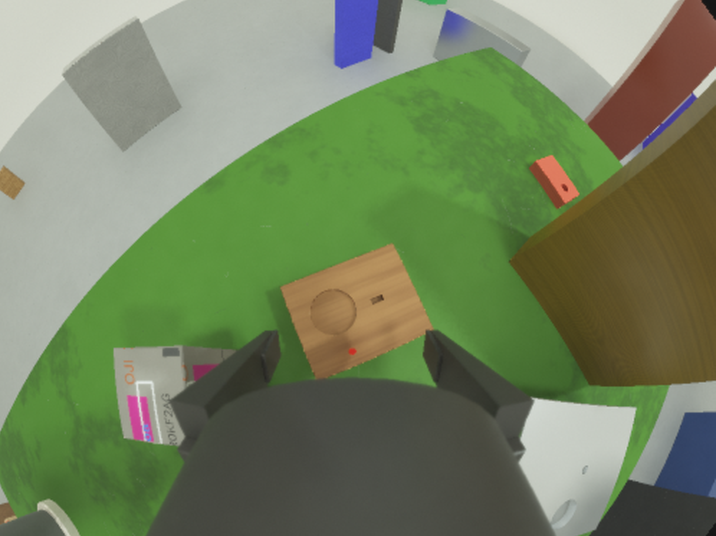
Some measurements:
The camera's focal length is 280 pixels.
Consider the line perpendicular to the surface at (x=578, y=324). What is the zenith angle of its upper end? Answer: 90 deg.
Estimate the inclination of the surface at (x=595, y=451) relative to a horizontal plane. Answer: 0 deg.
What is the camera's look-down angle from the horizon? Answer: 72 deg.
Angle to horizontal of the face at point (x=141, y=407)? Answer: 0 deg.
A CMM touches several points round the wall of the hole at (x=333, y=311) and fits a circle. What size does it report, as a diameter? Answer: 3 cm.
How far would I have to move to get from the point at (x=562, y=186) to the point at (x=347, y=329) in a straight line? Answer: 30 cm.
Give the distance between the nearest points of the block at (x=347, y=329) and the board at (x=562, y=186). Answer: 22 cm.
